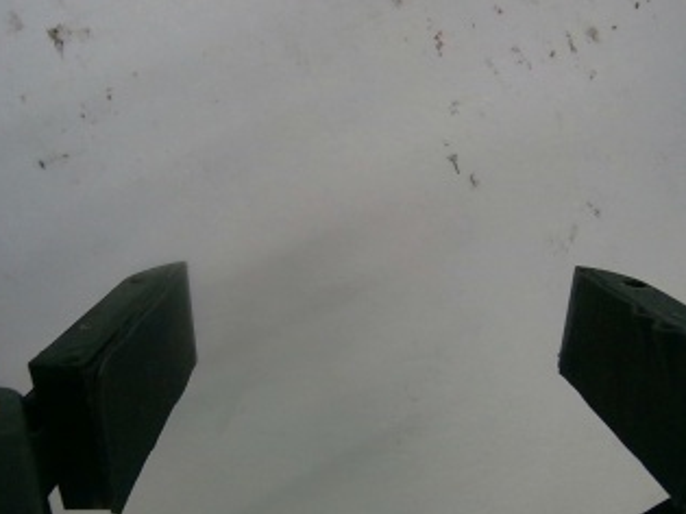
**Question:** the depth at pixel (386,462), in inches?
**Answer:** 7.0 in

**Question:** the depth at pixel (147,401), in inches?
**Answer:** 3.0 in

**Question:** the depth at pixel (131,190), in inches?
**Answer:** 6.3 in

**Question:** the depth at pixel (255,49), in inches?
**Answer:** 6.5 in

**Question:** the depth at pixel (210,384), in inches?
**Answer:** 6.6 in

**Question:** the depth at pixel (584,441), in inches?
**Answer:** 7.5 in

